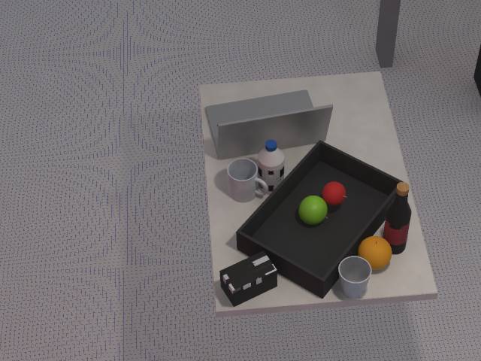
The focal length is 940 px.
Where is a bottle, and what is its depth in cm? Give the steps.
Position in the image: (397, 219)
Endpoints: (385, 216), (410, 220)
Size in the image = √((410 - 385)² + (220 - 216)²) = 25 px
True size ≈ 5.9 cm
Distance = focal length × true size / size in the image = 940 × 5.9 / 25 = 221.8 cm
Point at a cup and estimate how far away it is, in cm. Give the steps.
Position in the image: (354, 276)
Endpoints: (344, 296), (359, 257)
Size in the image = √((359 - 344)² + (296 - 257)²) = 42 px
True size ≈ 10.1 cm
Distance = focal length × true size / size in the image = 940 × 10.1 / 42 = 226.0 cm
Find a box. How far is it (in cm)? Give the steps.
Position in the image: (248, 278)
Endpoints: (223, 290), (274, 266)
Size in the image = √((274 - 223)² + (290 - 266)²) = 56 px
True size ≈ 13.5 cm
Distance = focal length × true size / size in the image = 940 × 13.5 / 56 = 226.6 cm
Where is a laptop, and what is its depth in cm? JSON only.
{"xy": [267, 126], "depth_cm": 247.7}
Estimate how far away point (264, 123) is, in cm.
245.8
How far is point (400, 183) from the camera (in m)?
2.221
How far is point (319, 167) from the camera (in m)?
2.565
